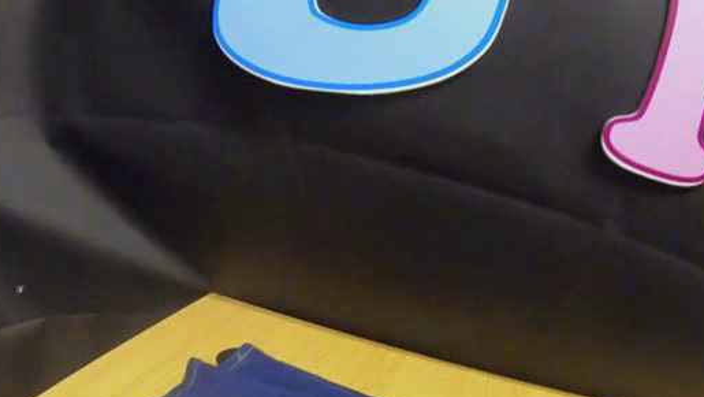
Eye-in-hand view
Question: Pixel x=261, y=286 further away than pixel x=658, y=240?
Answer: yes

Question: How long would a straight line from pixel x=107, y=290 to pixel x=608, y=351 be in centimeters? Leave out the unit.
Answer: 70.6

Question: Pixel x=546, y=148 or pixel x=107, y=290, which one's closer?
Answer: pixel x=546, y=148

